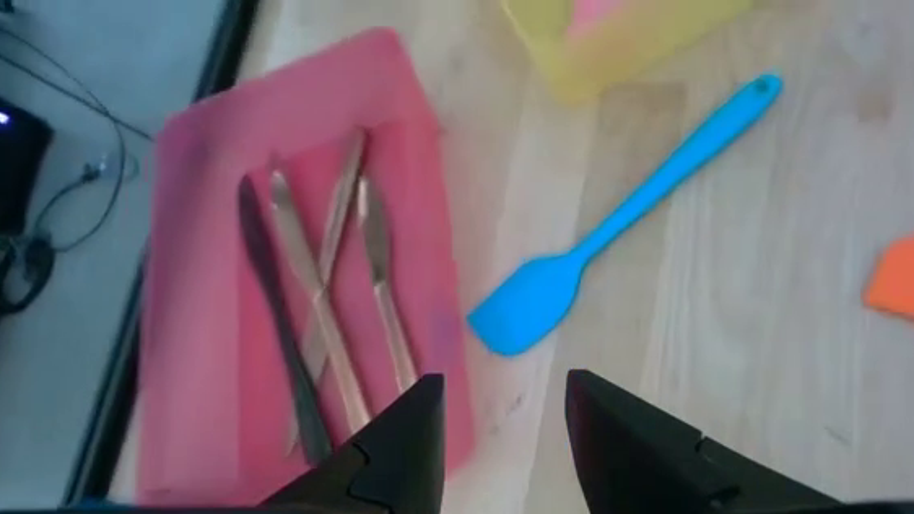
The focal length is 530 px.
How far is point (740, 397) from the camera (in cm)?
24.8
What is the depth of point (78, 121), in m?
2.01
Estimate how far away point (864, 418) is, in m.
0.23
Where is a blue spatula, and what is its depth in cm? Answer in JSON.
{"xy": [618, 220], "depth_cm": 28.3}
